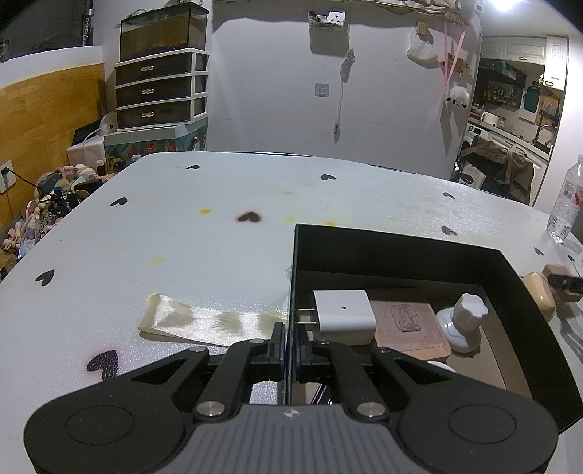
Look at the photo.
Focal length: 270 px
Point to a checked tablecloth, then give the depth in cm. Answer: No checked tablecloth in view, so I can't say.
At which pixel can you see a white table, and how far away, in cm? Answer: (x=182, y=237), 29.4 cm
